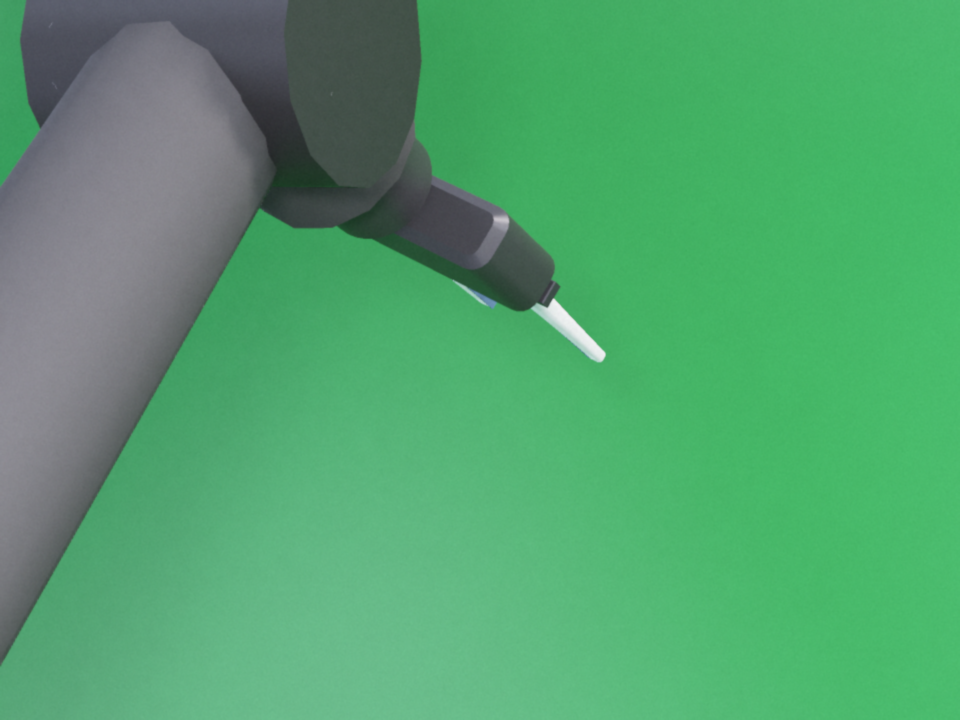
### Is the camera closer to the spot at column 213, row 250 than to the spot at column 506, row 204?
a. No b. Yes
b

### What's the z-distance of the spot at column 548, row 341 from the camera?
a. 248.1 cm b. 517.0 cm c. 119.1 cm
c

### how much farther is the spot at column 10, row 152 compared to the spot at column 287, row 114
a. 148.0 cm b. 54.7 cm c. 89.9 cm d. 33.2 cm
c

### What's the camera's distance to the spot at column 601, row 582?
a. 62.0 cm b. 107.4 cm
b

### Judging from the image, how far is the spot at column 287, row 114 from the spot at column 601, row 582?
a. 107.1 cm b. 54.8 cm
b

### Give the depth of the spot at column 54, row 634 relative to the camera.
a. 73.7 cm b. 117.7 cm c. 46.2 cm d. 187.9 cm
b

